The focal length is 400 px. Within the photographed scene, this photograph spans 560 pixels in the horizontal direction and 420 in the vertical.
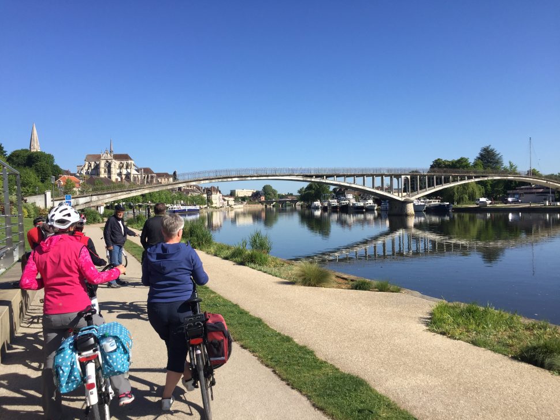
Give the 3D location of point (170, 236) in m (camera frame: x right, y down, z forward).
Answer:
(-0.98, 0.24, 3.60)

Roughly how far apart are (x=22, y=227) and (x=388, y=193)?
6544 centimetres

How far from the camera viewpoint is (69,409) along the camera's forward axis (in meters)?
3.68

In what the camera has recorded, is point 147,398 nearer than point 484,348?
Yes

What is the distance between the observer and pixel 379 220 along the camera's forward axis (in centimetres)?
6086

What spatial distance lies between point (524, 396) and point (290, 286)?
657 cm

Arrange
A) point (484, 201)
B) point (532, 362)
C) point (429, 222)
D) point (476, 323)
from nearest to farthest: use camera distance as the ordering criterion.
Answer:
point (532, 362)
point (476, 323)
point (429, 222)
point (484, 201)

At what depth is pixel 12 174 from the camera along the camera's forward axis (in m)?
8.39

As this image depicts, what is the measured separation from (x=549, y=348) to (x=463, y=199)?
80.6 m

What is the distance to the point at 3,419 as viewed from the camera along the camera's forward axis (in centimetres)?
345

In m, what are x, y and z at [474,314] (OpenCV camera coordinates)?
(3.46, 1.86, 7.17)

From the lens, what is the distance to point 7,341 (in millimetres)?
5060

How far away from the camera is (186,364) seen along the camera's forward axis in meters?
3.70

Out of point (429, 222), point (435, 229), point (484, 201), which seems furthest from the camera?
point (484, 201)

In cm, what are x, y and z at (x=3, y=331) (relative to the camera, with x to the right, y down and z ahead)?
(-329, 144, 479)

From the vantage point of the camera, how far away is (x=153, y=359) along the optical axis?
488cm

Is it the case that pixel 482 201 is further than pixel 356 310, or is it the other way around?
pixel 482 201

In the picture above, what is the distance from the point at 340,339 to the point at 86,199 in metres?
50.2

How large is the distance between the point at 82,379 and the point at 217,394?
1.44 m

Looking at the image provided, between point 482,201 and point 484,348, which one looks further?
point 482,201

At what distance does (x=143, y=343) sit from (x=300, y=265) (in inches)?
273

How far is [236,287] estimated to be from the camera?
32.8ft

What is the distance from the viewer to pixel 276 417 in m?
3.53
